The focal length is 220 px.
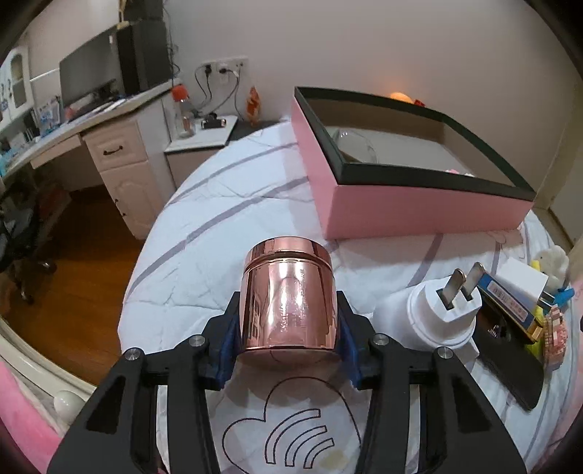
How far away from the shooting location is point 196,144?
87.5cm

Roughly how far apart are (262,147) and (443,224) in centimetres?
20.6

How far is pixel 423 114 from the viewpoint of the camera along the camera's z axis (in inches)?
11.35

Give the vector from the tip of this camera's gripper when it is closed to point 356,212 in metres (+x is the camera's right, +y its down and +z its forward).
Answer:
(0.045, -0.052, 0.007)

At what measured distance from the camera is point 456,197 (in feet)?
0.436

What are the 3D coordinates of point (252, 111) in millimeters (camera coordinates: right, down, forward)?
(-172, -661, 1017)

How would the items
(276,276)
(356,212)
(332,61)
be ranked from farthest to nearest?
(332,61) → (356,212) → (276,276)

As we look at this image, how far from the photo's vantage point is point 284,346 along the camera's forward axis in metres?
0.075

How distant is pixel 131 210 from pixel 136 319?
42.02 inches

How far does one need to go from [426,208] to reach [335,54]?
120.8 cm

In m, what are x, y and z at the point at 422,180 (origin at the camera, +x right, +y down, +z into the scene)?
(0.088, -0.038, 0.122)

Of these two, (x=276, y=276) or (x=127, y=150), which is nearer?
(x=276, y=276)

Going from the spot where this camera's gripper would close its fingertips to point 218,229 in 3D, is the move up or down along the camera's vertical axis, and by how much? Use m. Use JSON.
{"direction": "up", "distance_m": 0.042}

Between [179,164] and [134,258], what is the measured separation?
0.555 meters

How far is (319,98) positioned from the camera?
275 millimetres

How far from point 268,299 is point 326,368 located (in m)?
0.048

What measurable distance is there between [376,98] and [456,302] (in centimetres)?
32.9

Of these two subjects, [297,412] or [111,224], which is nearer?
[297,412]

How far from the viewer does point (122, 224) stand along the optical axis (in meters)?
1.161

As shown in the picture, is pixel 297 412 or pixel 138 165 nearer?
pixel 297 412

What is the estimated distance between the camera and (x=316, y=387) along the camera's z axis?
0.293 feet

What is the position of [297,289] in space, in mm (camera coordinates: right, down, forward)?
(5, 20, 89)

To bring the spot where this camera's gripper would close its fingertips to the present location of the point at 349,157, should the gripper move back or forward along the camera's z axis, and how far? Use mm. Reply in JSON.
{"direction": "forward", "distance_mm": 38}

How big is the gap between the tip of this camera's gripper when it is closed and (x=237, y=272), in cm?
3.3

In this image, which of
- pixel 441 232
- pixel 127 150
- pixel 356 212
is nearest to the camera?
pixel 356 212

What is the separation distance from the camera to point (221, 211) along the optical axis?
0.550ft

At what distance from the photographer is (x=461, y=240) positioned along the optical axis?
0.518ft
